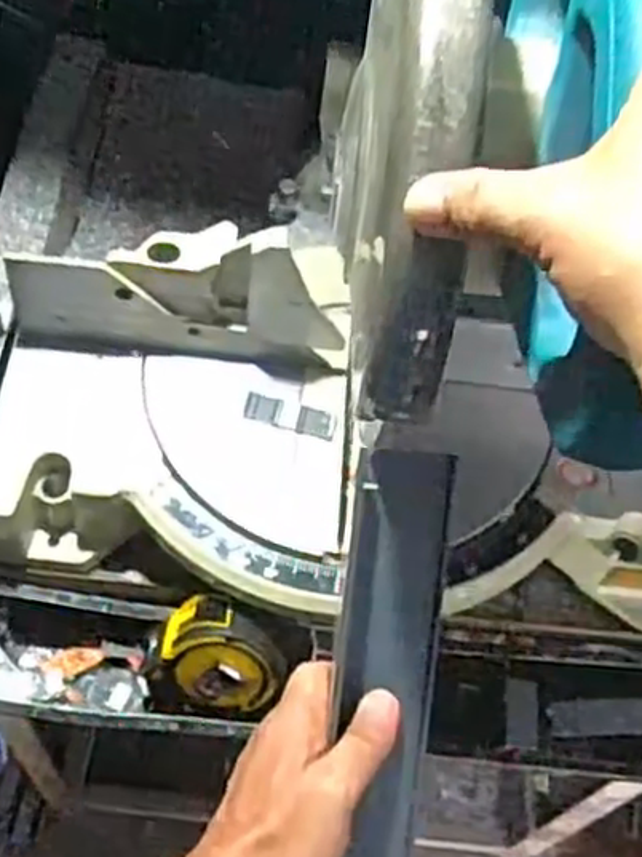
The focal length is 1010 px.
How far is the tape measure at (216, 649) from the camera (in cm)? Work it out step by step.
Opposite edges: (148, 668), (286, 668)
Real span ≈ 8.7 cm
Apparent span = 286 − 148 = 138 px
Depth = focal length × real span / apparent span = 1010 × 8.7 / 138 = 63.7 cm
